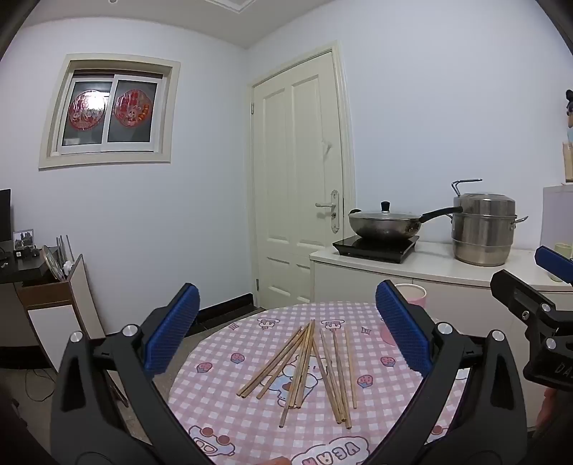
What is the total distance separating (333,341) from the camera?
0.392 metres

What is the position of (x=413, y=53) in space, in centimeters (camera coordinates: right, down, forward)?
(69.6, -92.6, 80.8)

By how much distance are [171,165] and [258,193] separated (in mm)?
729

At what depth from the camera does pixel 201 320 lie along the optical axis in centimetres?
157.6

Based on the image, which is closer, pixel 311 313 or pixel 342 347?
pixel 342 347

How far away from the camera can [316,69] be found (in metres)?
1.266

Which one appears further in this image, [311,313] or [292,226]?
[292,226]

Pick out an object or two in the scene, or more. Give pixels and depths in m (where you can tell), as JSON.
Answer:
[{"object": "small window", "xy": [111, 114]}, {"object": "cream panelled door", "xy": [297, 179], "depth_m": 1.485}]

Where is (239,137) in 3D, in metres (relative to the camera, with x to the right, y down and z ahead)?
(-0.420, -0.718, 1.798)

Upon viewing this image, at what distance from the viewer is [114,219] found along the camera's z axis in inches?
44.09

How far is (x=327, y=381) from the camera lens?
0.278 m

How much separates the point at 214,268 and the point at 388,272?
1.417 m

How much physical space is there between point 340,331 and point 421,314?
1.350 ft

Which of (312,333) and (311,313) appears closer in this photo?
(312,333)

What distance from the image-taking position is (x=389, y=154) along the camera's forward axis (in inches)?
40.75

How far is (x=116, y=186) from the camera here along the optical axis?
1120 mm

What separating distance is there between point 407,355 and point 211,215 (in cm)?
171.9

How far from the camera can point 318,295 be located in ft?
2.679
